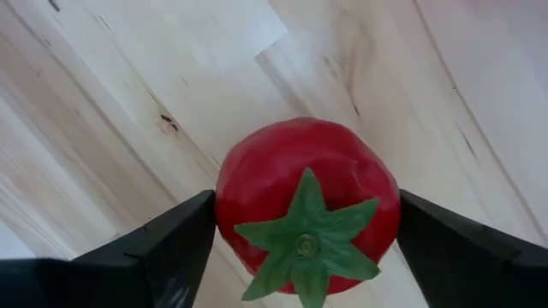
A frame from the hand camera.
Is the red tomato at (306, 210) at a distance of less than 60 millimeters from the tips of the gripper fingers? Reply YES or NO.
YES.
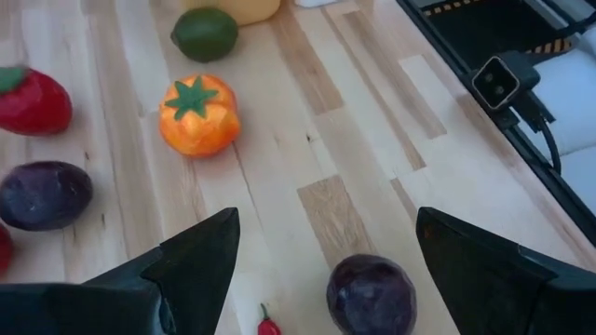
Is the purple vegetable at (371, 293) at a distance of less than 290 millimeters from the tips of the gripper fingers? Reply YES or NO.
YES.
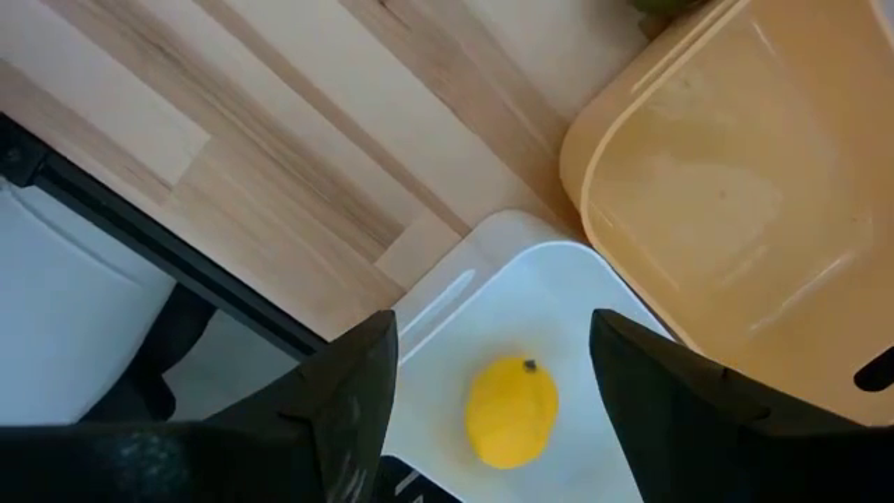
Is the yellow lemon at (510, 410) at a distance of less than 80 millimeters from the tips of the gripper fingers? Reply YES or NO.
NO.
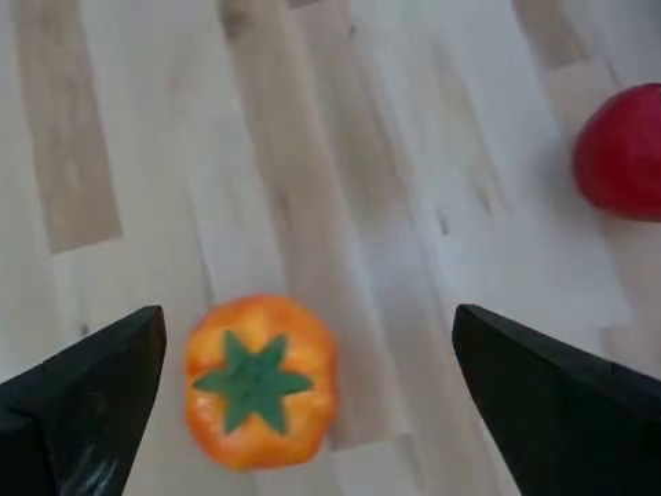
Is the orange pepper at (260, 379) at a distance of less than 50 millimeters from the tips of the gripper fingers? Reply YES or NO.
NO.
